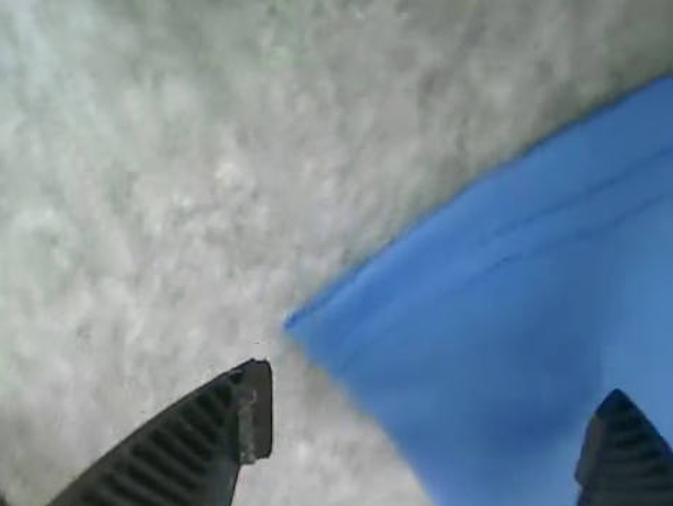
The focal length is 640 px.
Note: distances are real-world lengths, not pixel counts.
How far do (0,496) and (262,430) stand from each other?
97 mm

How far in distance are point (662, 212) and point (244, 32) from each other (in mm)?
81

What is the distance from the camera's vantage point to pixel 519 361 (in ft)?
0.454

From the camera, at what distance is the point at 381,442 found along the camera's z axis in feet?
0.502

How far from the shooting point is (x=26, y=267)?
0.429 feet

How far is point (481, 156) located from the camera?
116 millimetres

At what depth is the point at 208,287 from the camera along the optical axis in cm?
13.2

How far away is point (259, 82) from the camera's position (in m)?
0.110

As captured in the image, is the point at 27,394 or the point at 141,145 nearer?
the point at 141,145

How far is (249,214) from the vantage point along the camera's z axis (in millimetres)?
123

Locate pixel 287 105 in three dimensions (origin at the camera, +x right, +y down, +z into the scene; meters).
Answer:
(-0.009, -0.025, 0.112)

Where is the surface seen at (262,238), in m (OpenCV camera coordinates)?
(-0.014, -0.003, 0.126)

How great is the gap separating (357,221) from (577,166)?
40 mm

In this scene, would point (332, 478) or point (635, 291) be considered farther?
point (332, 478)

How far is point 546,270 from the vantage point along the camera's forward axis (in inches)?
4.99

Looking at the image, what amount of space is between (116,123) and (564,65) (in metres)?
0.077

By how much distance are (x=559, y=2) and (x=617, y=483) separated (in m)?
0.073

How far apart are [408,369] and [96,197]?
0.074m

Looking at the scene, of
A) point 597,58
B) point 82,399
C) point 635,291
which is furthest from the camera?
point 82,399

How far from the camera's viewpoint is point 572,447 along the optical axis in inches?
5.89

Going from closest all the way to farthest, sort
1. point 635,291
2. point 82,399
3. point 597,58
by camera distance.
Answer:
1. point 597,58
2. point 635,291
3. point 82,399

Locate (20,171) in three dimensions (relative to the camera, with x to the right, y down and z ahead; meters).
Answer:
(-0.059, -0.015, 0.120)

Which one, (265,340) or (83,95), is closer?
(83,95)
